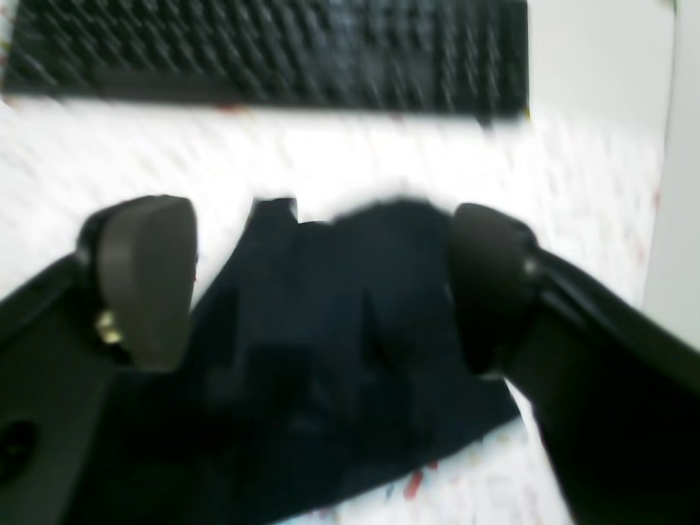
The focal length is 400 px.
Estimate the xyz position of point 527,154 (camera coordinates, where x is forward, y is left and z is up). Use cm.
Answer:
(35.0, -14.9, 9.1)

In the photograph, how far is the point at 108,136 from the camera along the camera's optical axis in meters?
0.297

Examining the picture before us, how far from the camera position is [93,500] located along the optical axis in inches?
9.97

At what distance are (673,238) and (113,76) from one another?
471 mm

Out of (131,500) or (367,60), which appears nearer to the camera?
(131,500)

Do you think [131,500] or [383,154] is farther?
[383,154]

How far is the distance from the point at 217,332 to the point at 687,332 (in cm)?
36.7

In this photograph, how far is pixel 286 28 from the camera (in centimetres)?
32.1

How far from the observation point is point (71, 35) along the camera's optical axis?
29.6cm

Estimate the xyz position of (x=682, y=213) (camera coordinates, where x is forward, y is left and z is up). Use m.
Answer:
(0.352, -0.275, 0.041)

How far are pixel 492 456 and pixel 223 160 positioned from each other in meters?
0.302

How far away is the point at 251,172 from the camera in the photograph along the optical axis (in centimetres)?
30.9

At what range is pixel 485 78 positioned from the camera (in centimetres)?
33.6

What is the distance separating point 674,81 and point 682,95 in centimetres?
1.6

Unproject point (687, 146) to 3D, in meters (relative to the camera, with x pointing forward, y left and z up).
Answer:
(0.360, -0.286, 0.099)

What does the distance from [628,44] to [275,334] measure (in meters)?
0.396

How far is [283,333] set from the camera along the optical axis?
28.2cm

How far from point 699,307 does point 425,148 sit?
0.255 meters

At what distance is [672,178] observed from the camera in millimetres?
355

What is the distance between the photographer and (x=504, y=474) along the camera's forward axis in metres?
0.301
